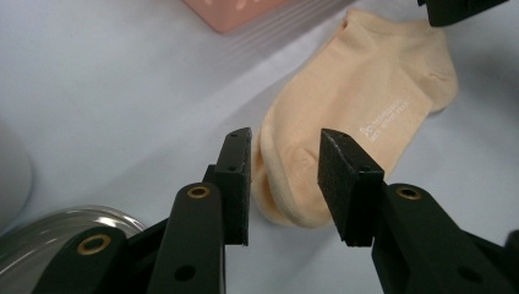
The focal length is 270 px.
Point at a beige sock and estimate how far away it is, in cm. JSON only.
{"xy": [375, 81], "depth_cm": 17.6}
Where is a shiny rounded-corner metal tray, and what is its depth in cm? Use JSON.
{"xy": [31, 244], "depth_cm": 10.2}
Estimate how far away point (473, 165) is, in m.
0.181
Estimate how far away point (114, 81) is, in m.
0.143
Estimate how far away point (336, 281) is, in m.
0.128
